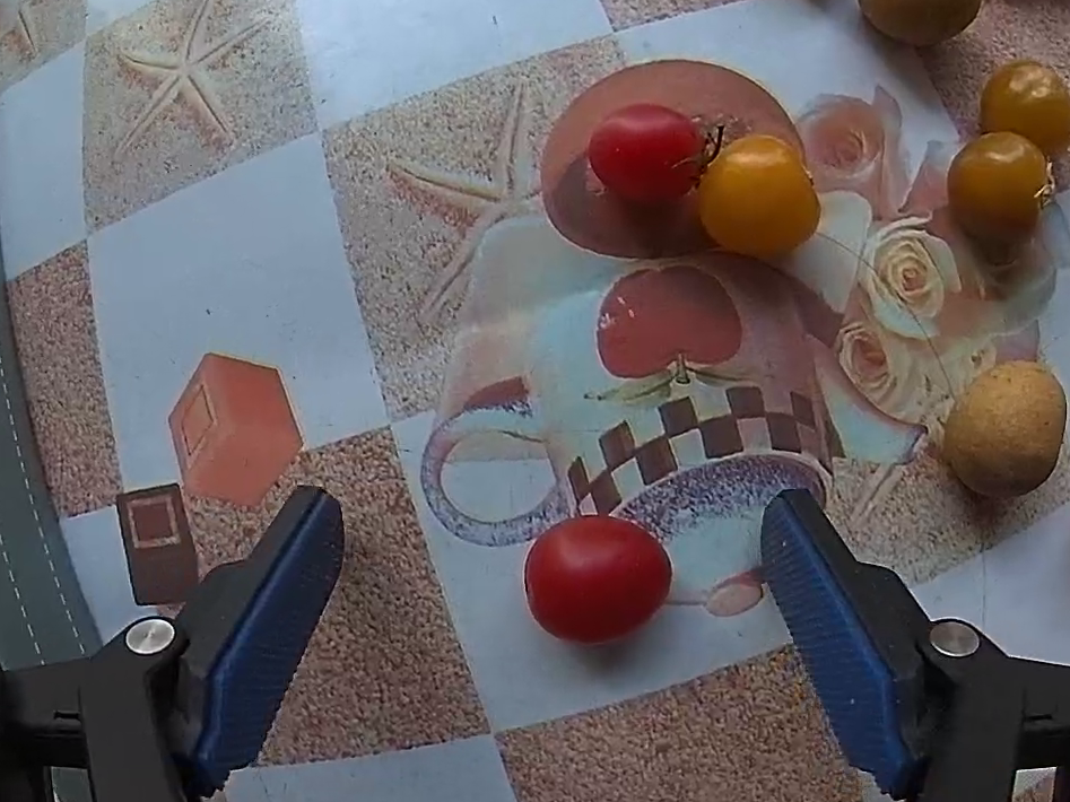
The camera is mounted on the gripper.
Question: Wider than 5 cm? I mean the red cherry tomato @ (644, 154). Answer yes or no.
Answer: no

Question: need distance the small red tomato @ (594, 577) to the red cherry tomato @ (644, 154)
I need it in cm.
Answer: 7.1 cm

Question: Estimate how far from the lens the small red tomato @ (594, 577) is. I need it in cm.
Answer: 10.5 cm

